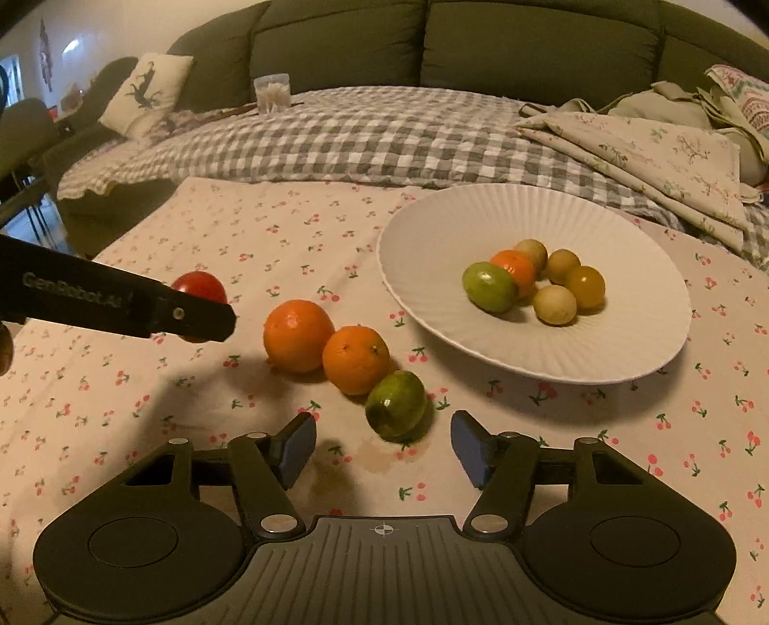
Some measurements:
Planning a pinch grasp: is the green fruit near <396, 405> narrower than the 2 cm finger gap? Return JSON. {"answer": false}
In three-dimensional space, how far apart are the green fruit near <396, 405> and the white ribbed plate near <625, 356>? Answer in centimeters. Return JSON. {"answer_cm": 12.3}
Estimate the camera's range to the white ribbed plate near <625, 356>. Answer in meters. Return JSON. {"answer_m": 0.158}
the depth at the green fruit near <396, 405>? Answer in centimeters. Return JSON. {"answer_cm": 16.4}
